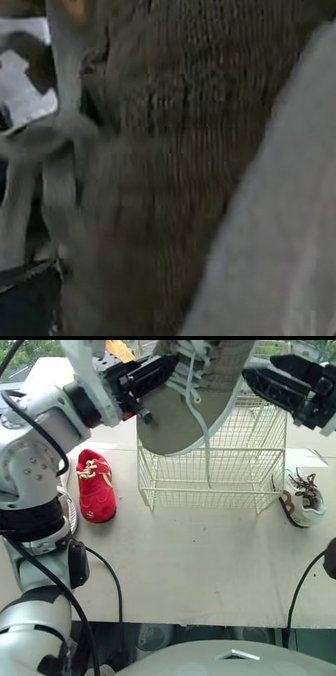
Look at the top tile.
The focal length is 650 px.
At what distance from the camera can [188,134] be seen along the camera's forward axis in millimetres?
99

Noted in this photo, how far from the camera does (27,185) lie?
0.492 ft

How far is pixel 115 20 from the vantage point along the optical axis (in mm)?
106

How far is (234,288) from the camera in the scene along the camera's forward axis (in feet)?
0.304

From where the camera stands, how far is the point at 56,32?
12.7cm

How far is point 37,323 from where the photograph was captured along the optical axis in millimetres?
94

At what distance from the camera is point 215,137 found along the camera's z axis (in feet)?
0.317

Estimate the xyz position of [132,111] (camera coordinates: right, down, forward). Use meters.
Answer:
(-0.006, -0.009, 0.106)

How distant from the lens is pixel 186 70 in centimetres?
9.7

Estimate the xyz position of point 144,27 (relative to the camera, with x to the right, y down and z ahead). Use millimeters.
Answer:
(-4, -21, 101)

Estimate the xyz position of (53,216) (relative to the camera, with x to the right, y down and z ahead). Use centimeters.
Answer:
(-2.4, 1.1, 14.0)

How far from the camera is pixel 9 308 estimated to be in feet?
0.282
